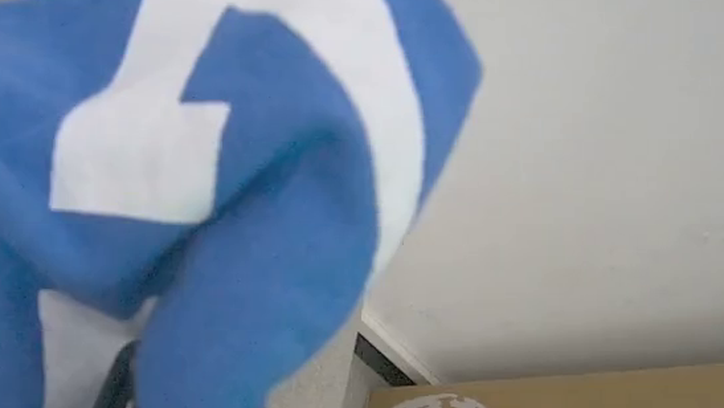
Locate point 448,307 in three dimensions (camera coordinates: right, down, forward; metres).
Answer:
(0.101, 0.129, 0.852)

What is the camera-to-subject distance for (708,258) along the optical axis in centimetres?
70.4

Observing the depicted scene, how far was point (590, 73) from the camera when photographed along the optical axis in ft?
1.886

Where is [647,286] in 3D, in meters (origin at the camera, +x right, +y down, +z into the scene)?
(0.278, 0.087, 0.749)

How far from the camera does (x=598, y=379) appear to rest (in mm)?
772

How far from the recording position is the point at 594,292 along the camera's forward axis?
2.535 feet

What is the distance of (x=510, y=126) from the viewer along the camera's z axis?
0.627 meters

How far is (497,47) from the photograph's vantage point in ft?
1.870

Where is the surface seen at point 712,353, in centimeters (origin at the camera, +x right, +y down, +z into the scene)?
(36.9, 16.4, 81.1)

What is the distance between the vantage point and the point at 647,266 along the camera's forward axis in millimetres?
728

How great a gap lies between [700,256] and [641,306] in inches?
3.75

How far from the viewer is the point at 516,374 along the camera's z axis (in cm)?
93.1

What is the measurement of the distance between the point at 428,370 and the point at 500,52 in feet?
1.747

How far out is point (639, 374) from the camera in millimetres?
751
